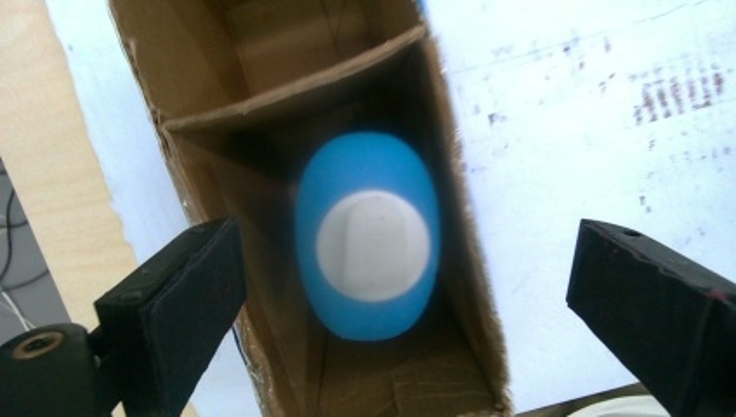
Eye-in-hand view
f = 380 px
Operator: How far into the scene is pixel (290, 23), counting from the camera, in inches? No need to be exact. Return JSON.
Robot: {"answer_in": 11}
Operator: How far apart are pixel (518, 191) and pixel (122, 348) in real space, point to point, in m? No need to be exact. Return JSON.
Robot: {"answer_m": 0.30}
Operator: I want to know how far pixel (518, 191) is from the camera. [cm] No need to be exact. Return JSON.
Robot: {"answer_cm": 31}
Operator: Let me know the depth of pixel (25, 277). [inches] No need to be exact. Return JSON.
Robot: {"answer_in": 40}
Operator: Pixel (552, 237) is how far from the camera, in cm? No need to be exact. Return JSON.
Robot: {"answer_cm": 31}
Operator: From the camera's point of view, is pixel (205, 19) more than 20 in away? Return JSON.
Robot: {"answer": false}
